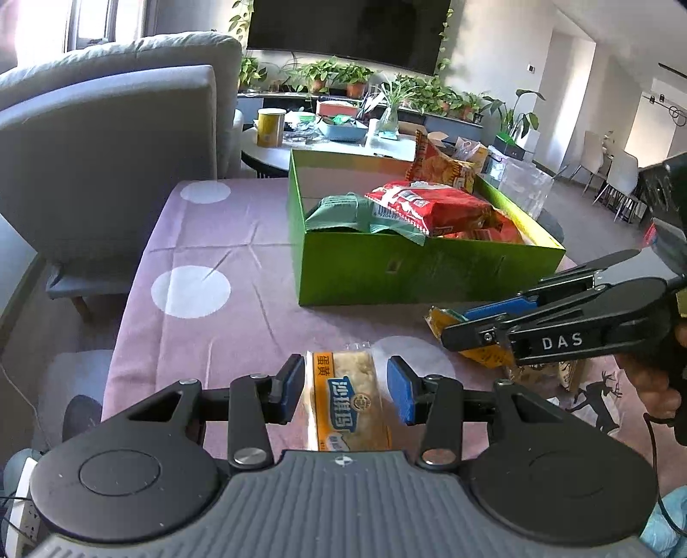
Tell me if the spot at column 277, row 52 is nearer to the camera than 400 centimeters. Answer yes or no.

Yes.

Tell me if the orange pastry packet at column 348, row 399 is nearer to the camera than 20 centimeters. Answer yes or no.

Yes.

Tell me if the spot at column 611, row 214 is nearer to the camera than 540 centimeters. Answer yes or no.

Yes.

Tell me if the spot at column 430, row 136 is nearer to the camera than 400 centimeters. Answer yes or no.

Yes.

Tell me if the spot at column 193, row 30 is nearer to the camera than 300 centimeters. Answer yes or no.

Yes.

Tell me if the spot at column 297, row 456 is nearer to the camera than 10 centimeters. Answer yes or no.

Yes.

